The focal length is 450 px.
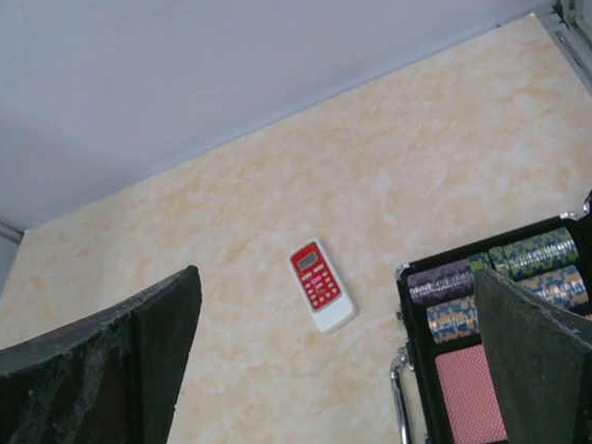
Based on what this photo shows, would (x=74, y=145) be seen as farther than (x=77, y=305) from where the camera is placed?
Yes

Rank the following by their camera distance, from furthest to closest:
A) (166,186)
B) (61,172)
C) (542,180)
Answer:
(61,172) > (166,186) > (542,180)

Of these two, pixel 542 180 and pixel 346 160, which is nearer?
pixel 542 180

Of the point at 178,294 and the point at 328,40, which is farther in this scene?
the point at 328,40

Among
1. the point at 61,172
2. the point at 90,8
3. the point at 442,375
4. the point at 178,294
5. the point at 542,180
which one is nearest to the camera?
the point at 178,294

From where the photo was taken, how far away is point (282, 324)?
601 millimetres

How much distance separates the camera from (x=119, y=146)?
90.9 cm

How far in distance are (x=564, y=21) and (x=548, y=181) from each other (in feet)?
1.026

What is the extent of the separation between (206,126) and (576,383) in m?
0.849

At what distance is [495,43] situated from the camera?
678mm

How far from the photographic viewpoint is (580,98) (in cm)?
55.0

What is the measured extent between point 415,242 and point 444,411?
0.697 feet

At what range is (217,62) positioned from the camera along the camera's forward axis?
76.6cm

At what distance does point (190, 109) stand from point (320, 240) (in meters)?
0.377

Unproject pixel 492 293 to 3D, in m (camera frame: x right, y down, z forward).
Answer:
(0.056, 0.021, 0.124)

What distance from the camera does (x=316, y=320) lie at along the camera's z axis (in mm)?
569

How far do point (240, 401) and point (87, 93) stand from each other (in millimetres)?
577

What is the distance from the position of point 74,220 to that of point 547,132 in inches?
35.50

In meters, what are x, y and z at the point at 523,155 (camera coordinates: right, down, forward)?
(0.292, -0.086, 0.551)

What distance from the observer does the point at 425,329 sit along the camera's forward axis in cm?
46.5

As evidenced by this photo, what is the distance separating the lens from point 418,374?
445 mm

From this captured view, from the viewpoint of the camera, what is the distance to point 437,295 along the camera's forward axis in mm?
473

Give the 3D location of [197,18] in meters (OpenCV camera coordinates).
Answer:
(-0.148, -0.311, 0.705)
